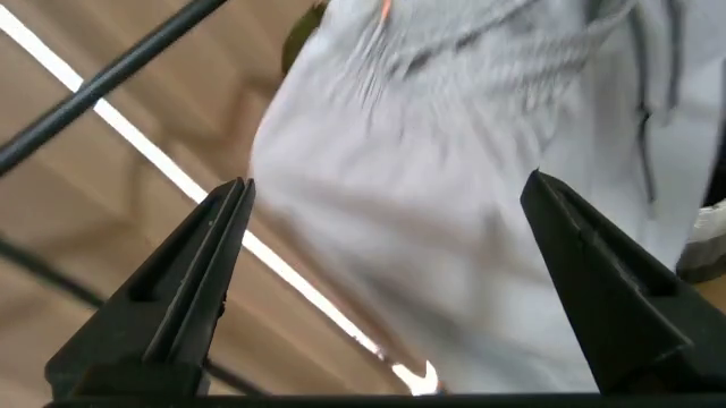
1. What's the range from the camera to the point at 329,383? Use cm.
~89.3 cm.
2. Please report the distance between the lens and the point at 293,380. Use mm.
~825 mm.
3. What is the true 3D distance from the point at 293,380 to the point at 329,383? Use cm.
~11.0 cm.
